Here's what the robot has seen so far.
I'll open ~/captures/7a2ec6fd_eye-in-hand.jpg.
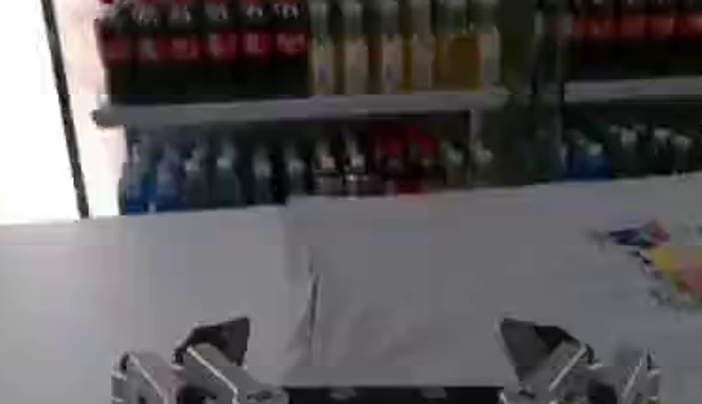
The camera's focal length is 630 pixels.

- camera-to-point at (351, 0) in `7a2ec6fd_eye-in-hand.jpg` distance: 1.34 metres
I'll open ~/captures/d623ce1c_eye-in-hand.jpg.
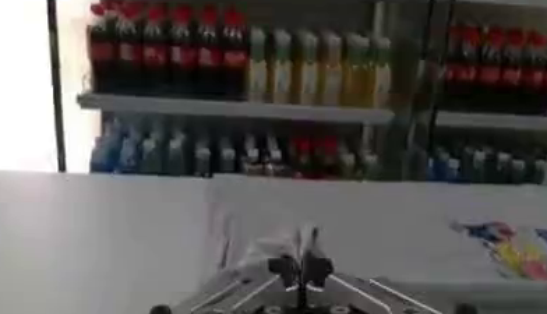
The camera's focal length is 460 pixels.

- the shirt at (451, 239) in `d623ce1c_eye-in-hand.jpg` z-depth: 0.47 metres
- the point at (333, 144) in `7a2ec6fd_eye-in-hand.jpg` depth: 1.53 metres
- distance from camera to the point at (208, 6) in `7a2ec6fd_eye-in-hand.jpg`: 1.27 metres
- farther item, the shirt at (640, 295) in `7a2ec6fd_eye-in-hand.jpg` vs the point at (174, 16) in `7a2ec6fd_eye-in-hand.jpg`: The point at (174, 16) in `7a2ec6fd_eye-in-hand.jpg`
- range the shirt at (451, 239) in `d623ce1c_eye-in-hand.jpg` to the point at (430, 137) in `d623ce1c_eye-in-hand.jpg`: 0.86 metres
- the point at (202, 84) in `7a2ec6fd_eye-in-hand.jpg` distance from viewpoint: 1.31 metres
